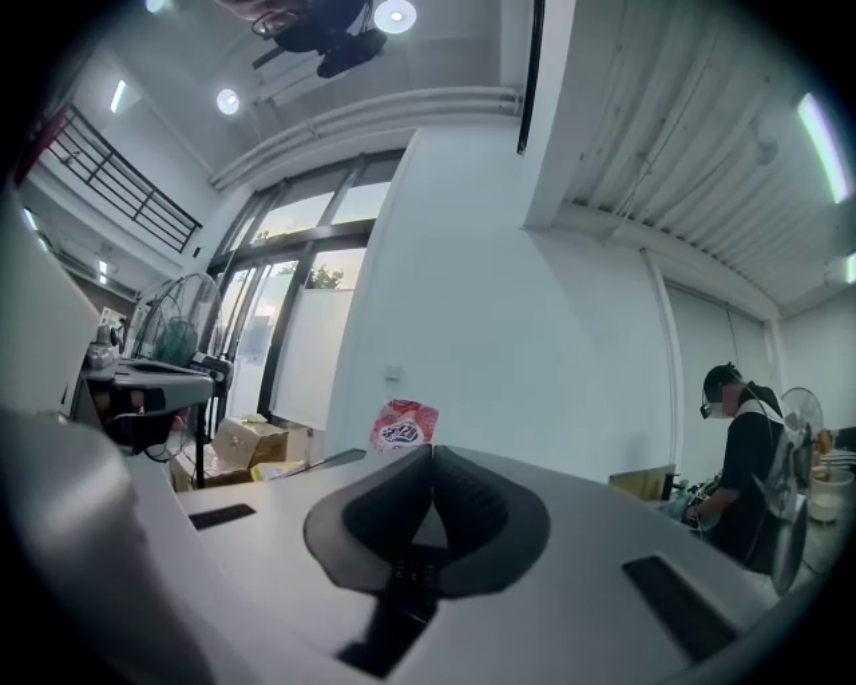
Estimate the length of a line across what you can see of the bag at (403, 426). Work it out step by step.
Real size ≈ 21.5 cm
Endpoints: (373, 426), (435, 426)
Size in the image = 435 - 373 = 62 px
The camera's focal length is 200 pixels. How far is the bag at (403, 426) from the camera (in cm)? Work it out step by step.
Depth = focal length · real size / size in the image = 200 · 21.5 / 62 = 69.4 cm
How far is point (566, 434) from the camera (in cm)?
99.0
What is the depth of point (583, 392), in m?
1.04
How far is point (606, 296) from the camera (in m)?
1.17
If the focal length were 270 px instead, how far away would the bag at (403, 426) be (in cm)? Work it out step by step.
Depth = focal length · real size / size in the image = 270 · 21.5 / 62 = 93.6 cm
